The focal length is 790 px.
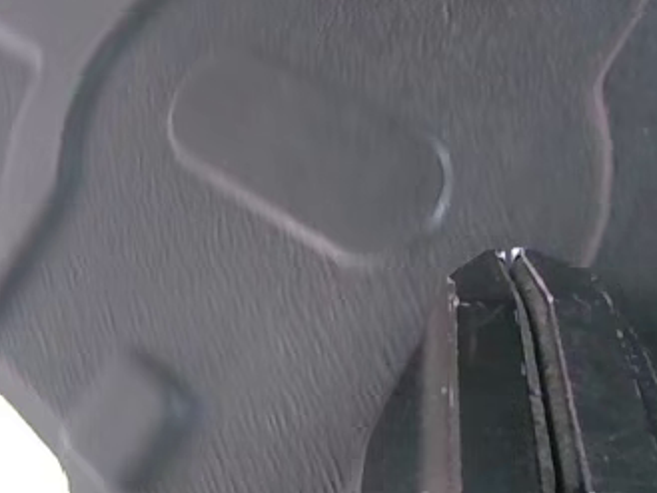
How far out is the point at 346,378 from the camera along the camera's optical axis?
0.110 m

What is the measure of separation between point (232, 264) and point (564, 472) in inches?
2.98

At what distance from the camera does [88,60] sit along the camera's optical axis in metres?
0.163

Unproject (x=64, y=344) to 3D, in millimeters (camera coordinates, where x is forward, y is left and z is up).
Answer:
(144, 45, -17)

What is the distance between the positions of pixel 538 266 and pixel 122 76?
0.329 feet

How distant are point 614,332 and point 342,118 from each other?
0.216 ft

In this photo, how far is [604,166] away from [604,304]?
1.30 inches

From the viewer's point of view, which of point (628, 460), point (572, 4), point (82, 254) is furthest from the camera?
point (82, 254)

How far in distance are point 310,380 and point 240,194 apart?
3.4cm

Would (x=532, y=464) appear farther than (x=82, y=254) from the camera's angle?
No

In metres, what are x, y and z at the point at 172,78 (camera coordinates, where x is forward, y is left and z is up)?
(0.150, 0.028, 0.031)

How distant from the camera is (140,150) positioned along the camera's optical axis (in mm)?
147

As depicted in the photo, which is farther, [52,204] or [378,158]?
[52,204]

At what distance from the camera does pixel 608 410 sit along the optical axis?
6.4 centimetres

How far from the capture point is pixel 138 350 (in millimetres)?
133

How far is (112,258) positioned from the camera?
0.467ft

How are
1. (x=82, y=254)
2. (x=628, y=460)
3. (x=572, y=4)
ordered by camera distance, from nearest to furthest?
(x=628, y=460) → (x=572, y=4) → (x=82, y=254)

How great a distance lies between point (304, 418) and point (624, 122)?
61 millimetres

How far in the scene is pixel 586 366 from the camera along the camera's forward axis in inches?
2.69

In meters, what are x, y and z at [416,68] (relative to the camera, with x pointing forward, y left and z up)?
(0.125, -0.014, 0.028)

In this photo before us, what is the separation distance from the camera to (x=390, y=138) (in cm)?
12.1

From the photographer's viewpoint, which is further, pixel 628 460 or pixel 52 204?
pixel 52 204

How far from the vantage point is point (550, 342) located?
72mm
